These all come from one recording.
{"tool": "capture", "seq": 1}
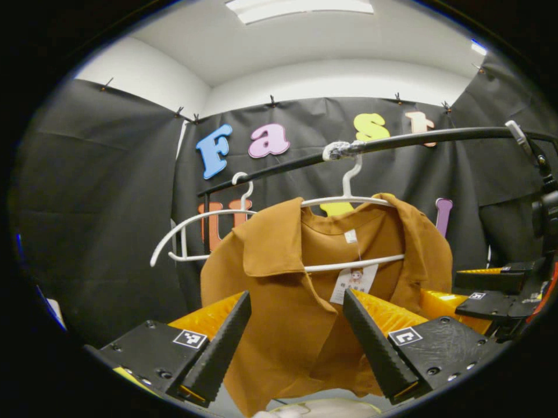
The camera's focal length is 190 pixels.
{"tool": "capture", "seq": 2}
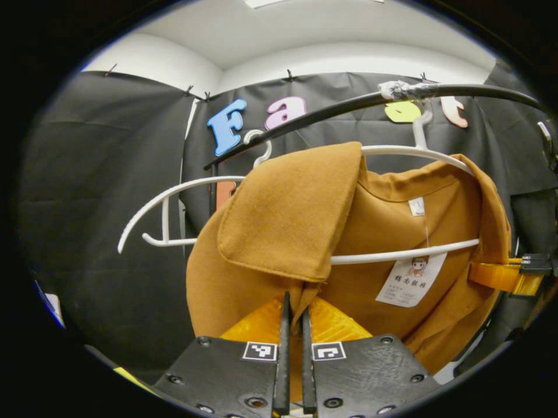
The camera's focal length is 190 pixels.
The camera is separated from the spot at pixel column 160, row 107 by 66 centimeters.
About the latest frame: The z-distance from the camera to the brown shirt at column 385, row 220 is 12 centimeters.
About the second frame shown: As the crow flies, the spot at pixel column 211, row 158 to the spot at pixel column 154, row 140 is 32 centimeters.
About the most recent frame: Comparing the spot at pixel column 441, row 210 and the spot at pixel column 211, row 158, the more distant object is the spot at pixel column 211, row 158.
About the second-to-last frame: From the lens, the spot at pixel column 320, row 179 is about 81 centimeters away.
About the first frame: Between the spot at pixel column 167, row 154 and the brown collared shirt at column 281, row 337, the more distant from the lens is the spot at pixel column 167, row 154.
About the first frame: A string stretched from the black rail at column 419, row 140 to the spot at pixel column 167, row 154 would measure 108 centimeters.
